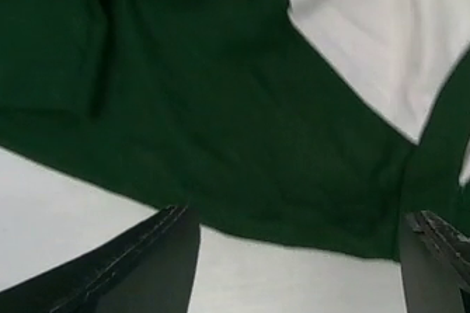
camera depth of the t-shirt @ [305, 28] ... 24.7 cm
